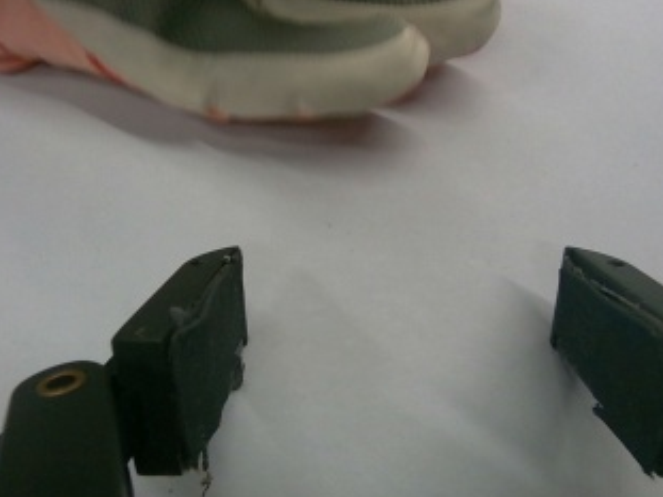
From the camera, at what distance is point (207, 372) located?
0.073 metres

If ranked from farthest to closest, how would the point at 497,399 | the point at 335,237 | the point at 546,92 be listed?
the point at 546,92 > the point at 335,237 > the point at 497,399

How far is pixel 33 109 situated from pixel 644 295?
0.167 metres

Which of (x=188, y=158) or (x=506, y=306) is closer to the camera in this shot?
(x=506, y=306)

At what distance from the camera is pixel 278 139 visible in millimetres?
137

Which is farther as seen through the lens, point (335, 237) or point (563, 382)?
point (335, 237)

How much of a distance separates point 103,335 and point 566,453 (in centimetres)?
10.5

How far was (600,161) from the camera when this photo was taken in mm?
128

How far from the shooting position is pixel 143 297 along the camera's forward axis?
11.4cm

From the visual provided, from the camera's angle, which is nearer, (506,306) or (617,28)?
(506,306)

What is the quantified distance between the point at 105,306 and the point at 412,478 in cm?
8.0

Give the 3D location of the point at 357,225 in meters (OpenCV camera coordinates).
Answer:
(0.007, -0.006, 0.121)

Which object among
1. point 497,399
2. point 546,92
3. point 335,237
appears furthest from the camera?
point 546,92

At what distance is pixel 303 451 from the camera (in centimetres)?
9.6

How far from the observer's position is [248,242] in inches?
4.73

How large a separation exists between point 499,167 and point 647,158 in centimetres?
4.4

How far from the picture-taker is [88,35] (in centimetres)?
12.2

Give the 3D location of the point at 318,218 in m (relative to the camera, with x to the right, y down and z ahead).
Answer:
(-0.003, -0.008, 0.123)

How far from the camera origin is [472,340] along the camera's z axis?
0.105 metres

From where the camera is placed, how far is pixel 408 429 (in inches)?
3.79

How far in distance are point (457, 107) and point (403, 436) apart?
9.7 cm

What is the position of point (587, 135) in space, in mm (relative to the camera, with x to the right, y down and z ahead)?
(76, -34, 133)

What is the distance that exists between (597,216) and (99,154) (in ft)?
0.459
